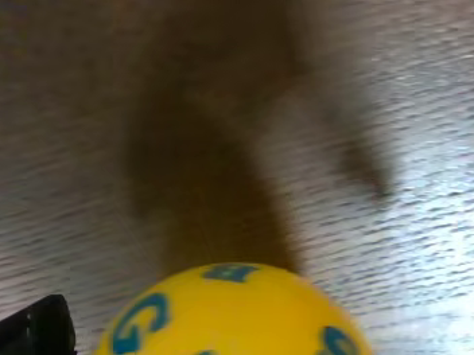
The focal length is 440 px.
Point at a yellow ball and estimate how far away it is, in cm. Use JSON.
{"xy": [233, 335], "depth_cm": 7.4}
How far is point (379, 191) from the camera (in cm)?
11.5
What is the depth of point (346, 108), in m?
0.10
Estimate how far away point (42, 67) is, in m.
0.09
